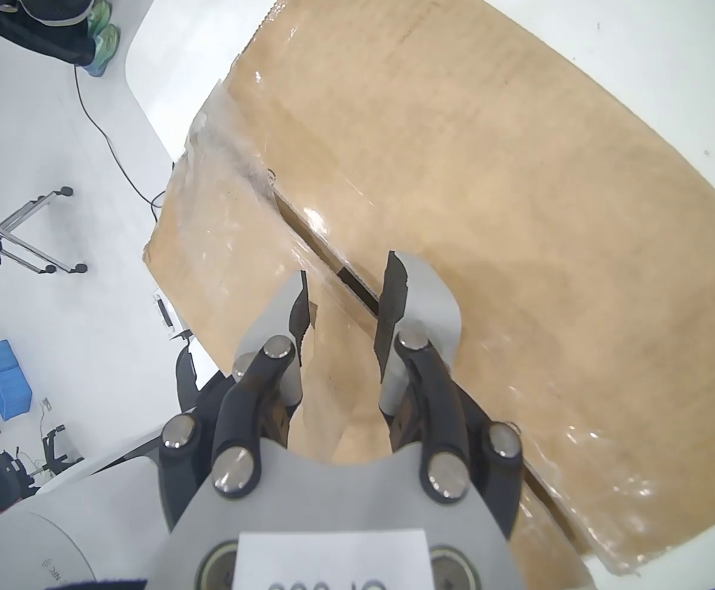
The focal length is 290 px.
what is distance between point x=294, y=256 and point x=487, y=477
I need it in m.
0.122

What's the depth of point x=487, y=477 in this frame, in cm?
6.4

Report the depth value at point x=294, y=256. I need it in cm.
14.9

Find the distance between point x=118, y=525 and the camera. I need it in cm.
39.2

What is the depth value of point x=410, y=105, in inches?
4.6

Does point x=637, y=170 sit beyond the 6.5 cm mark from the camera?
Yes

